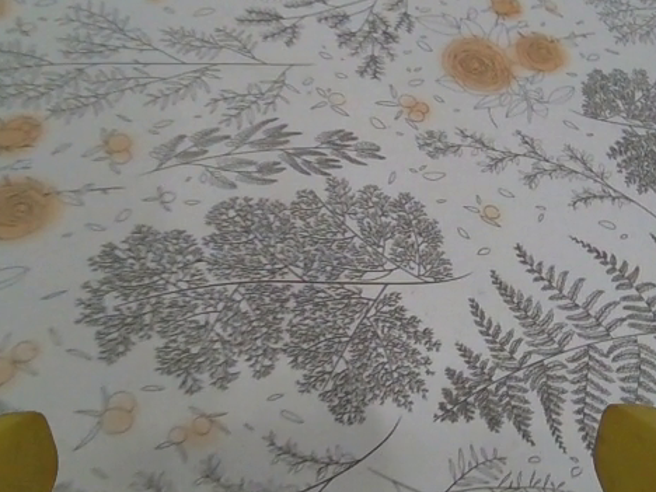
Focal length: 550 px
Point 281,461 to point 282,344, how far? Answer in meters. 0.043 m
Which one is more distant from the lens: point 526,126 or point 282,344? point 526,126
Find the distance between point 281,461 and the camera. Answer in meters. 0.200 m
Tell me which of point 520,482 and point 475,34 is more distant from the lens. point 475,34
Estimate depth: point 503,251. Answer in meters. 0.251 m
